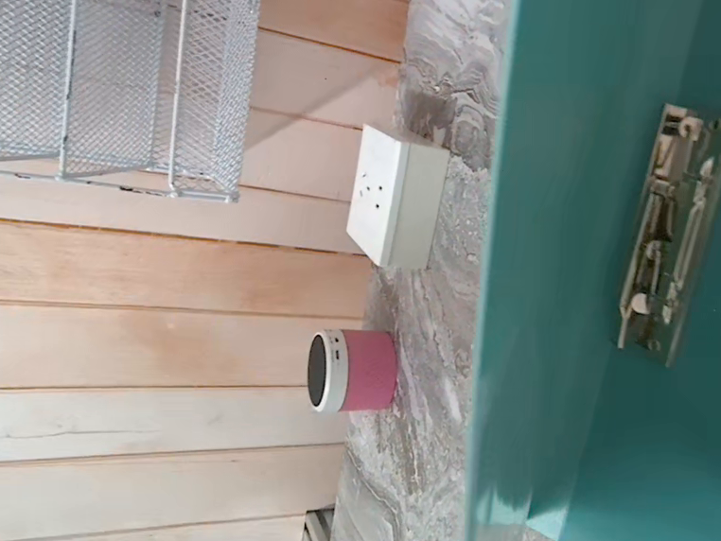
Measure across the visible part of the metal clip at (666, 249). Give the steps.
Real size ~ 8.9 cm
Opposite edges: (640, 348), (702, 114)
Apparent size = sqrt((702 - 640)**2 + (348 - 114)**2) = 242 px
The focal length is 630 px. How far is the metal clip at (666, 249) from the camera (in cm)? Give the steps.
Distance = focal length * real size / apparent size = 630 * 8.9 / 242 = 23.2 cm
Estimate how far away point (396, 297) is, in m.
0.526
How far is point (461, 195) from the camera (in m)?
0.437
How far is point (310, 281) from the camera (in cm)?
64.5
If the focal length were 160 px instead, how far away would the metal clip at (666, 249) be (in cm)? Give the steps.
Distance = focal length * real size / apparent size = 160 * 8.9 / 242 = 5.9 cm
